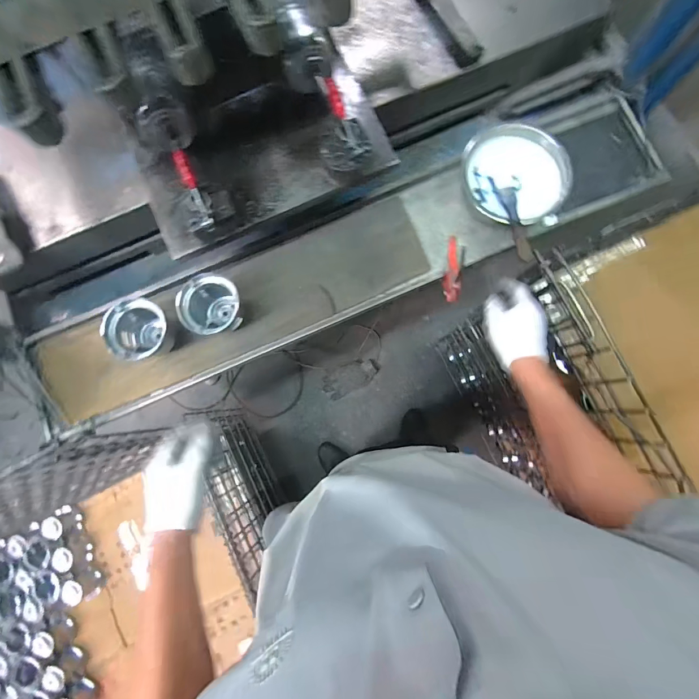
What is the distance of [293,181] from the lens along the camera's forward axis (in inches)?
19.77

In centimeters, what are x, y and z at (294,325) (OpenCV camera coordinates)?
(-9.6, -4.2, 61.4)

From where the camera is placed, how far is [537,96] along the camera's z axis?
664mm

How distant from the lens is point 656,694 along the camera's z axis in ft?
0.445

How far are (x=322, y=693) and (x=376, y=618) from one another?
4.3 centimetres

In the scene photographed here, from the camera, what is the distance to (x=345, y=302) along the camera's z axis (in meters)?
0.606

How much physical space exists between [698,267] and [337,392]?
3.540ft

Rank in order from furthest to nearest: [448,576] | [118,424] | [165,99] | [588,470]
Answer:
[118,424]
[165,99]
[588,470]
[448,576]

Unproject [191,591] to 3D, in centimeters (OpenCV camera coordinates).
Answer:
(-17.4, 26.8, 38.6)

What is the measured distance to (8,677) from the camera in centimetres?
94.8

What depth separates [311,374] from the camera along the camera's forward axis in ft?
4.527

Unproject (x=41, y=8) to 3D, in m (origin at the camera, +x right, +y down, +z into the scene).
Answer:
(-0.224, -0.249, 0.254)

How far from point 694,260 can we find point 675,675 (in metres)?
0.958

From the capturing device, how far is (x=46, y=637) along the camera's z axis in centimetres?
99.0

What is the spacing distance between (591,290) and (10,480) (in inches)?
40.66

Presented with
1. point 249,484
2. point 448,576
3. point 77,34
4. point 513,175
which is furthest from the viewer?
point 249,484

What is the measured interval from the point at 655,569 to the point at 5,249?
815 millimetres

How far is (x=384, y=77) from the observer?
1.927 ft

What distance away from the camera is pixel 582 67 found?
2.011 ft

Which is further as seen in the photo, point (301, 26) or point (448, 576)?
point (301, 26)

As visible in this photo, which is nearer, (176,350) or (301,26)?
(301,26)

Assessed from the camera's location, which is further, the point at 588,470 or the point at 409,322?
the point at 409,322

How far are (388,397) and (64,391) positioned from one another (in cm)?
100.3
